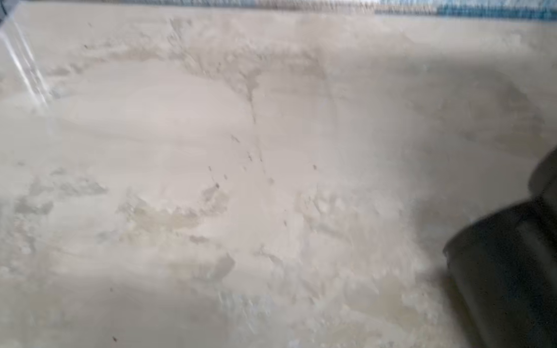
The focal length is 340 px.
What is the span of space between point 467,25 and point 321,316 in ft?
1.095

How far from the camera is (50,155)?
21.5 centimetres

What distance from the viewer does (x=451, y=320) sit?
0.632ft

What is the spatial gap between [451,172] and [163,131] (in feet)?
0.671

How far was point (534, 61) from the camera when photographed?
0.362m

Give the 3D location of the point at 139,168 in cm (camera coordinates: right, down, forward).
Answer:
(-9.7, -0.4, 22.0)

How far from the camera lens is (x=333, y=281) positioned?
19.4cm

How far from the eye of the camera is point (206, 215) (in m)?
0.206

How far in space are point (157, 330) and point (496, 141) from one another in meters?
0.269

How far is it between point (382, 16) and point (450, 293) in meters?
0.280

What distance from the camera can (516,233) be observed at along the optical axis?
16.2 centimetres

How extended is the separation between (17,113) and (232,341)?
0.231m

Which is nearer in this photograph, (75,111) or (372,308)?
(372,308)

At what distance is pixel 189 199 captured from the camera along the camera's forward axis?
211 millimetres

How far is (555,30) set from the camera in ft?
1.314

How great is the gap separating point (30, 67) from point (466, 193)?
35.4 cm

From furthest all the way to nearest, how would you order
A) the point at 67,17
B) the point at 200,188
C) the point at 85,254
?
the point at 67,17
the point at 200,188
the point at 85,254

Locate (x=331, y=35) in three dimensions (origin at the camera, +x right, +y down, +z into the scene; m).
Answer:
(0.046, -0.124, 0.354)

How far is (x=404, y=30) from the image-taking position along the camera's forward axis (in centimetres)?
37.3

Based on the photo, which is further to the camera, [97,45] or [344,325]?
[97,45]

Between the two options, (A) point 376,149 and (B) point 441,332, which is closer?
(B) point 441,332

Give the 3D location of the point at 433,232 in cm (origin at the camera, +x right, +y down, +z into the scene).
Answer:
(9.0, 3.4, 22.6)

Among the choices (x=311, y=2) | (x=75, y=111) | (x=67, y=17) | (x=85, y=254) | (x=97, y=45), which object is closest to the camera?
(x=85, y=254)
